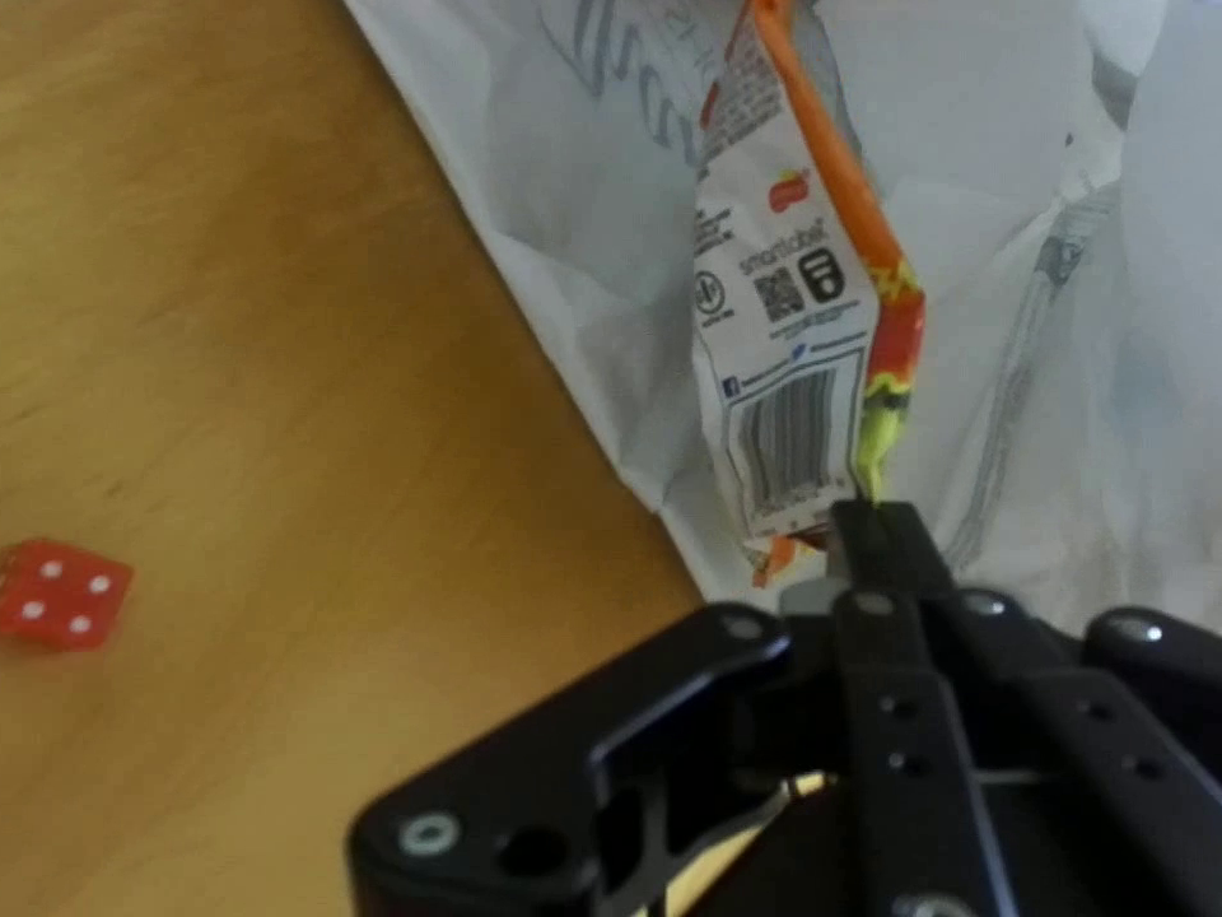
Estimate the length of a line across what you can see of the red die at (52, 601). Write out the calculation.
Actual size ≈ 1.7 cm
Endpoints: (37, 647), (71, 545)
Apparent size = √((71 - 37)² + (647 - 545)²) = 108 px
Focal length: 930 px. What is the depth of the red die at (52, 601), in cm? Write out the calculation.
Distance from the camera = focal length × actual size / apparent size = 930 × 1.7 / 108 = 14.6 cm
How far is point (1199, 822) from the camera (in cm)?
7.9
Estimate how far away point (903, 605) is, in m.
0.128
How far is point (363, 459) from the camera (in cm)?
21.2
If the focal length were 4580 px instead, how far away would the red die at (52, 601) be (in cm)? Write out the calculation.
Distance from the camera = focal length × actual size / apparent size = 4580 × 1.7 / 108 = 72.1 cm
